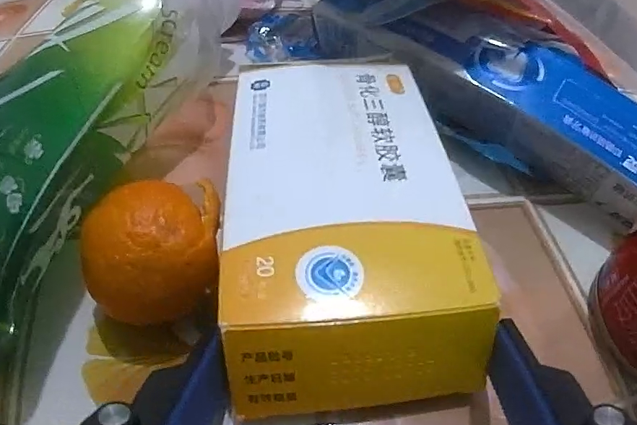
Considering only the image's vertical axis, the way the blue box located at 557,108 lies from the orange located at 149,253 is up.
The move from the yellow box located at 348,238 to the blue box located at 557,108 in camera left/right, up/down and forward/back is 3.5 inches to the right, 2.1 inches up and 2.1 inches forward.
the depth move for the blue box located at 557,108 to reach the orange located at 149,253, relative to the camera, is closer
